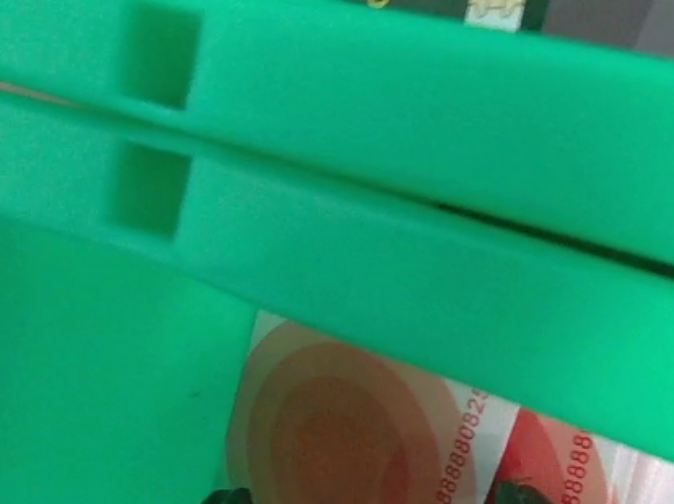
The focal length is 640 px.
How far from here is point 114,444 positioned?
9.7cm

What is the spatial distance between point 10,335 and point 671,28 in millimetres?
93

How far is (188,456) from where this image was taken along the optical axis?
114 millimetres

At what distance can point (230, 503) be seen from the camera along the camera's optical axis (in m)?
0.086

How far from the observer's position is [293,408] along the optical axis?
0.112 metres

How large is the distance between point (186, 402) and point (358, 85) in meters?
0.080

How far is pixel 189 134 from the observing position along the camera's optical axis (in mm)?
52

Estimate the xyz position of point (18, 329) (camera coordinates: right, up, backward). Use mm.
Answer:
(-38, -9, -78)

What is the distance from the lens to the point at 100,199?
54 mm

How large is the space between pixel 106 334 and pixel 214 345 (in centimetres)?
2.4

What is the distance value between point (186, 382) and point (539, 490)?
60 mm

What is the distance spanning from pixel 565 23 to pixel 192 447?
93 mm

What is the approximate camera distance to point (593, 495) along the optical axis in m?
0.089

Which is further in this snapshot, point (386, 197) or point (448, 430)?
point (448, 430)

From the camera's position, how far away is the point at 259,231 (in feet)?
0.163

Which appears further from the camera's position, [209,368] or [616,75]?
[209,368]

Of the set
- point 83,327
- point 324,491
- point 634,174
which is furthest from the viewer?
point 324,491

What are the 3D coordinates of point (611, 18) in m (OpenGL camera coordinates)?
(0.038, 0.032, -0.087)

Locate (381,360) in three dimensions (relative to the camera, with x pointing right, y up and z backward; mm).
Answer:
(7, -18, -104)

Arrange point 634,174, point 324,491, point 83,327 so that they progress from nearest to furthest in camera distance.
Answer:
1. point 634,174
2. point 83,327
3. point 324,491

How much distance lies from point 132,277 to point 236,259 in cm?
4.7

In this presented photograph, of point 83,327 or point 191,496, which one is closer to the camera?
point 83,327

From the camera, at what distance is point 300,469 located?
0.367 ft
